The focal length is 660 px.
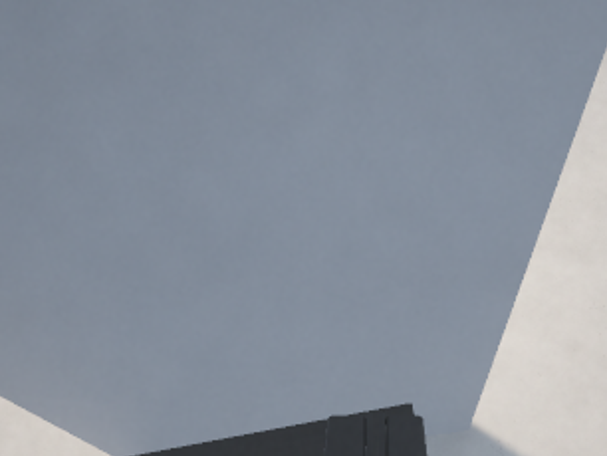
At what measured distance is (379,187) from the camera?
47.6 cm

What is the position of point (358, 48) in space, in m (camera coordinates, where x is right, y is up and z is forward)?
(0.030, 0.097, 0.363)

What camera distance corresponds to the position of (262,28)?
348 mm

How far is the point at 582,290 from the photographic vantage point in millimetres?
1249

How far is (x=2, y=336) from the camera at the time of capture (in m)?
0.636

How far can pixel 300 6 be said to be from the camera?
1.109 feet

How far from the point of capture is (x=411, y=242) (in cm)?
54.9

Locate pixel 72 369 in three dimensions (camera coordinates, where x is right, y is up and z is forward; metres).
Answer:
(-0.243, -0.151, 0.722)

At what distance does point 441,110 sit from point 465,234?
0.539 feet

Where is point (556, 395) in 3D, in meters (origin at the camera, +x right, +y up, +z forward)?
(0.460, -0.305, 1.152)

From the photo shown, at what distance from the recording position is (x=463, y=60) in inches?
14.77

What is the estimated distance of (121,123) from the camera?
1.320 feet

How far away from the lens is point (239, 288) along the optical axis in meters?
0.594
